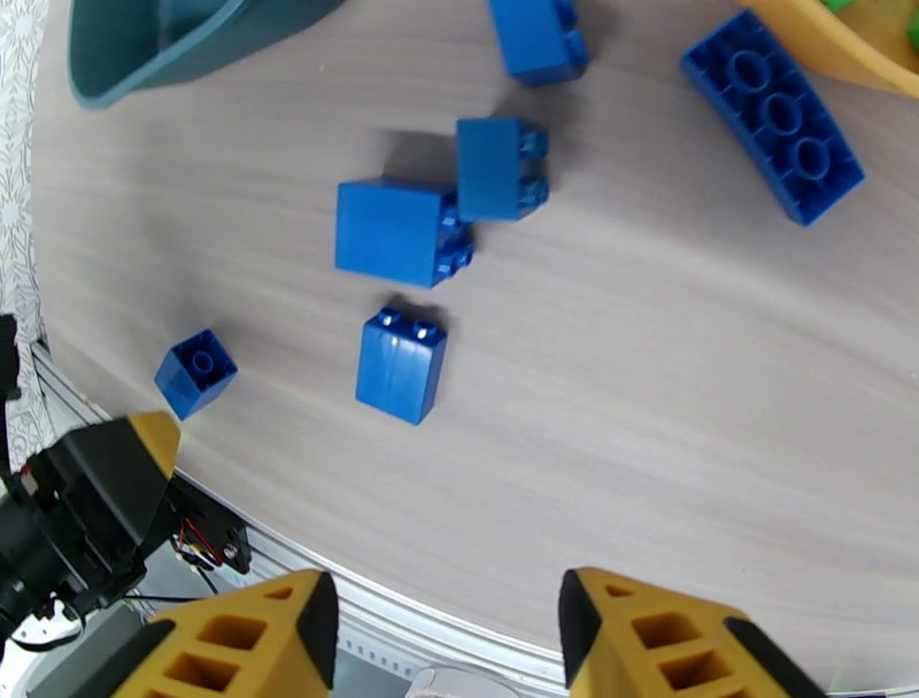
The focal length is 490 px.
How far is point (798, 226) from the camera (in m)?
0.130
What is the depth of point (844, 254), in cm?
12.5
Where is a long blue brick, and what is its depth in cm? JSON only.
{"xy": [772, 115], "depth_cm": 10.7}
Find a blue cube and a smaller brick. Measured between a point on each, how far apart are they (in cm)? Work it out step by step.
Blue cube: pixel (402, 230), depth ≈ 15.2 cm
Smaller brick: pixel (402, 364), depth ≈ 19.1 cm
Gap in the image plane ≈ 4.4 cm
Depth gap = 19.1 - 15.2 = 3.9 cm
Total distance = √(gap in the image plane² + depth gap²) = √(4.4² + 3.9²) = 5.9 cm
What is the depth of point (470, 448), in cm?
21.5
